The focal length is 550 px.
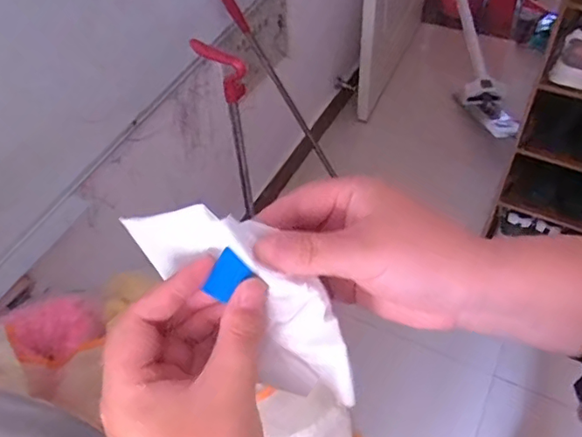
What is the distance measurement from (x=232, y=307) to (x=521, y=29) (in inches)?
86.62

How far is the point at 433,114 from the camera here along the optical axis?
1889 millimetres

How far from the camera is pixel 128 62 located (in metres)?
0.994

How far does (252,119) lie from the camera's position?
1366 mm

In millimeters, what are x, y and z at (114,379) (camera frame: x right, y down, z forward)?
(-81, 74, 250)

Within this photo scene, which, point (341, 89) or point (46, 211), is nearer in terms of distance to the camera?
point (46, 211)

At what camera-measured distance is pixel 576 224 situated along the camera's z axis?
1322 millimetres

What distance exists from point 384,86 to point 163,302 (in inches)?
68.08

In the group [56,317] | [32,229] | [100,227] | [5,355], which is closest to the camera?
[5,355]

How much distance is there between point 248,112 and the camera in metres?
1.351

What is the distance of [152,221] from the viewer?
301mm

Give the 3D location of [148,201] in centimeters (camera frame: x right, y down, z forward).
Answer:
(-29.9, -3.6, 114.7)

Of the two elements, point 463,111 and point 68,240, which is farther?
point 463,111

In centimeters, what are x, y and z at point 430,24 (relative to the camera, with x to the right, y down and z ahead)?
(57.1, -79.3, 224.3)

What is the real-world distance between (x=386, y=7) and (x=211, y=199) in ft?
3.168

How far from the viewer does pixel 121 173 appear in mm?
1066

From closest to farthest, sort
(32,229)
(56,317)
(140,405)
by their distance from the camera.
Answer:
1. (140,405)
2. (56,317)
3. (32,229)

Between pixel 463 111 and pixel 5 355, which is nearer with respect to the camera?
pixel 5 355

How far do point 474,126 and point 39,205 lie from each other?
1437mm

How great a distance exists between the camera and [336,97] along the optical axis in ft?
5.919

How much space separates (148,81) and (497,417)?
979 mm

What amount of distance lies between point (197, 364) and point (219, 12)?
0.959 meters

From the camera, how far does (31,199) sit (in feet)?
2.977
